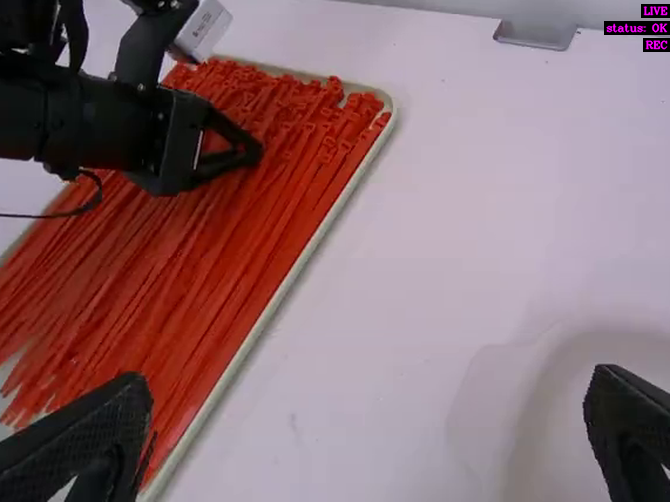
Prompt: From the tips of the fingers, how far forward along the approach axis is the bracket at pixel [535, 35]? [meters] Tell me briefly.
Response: 0.364 m more.

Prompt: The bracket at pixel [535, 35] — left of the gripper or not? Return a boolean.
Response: False

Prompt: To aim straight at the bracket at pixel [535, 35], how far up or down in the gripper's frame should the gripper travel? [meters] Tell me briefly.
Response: Moving 0.048 m up aligns it.

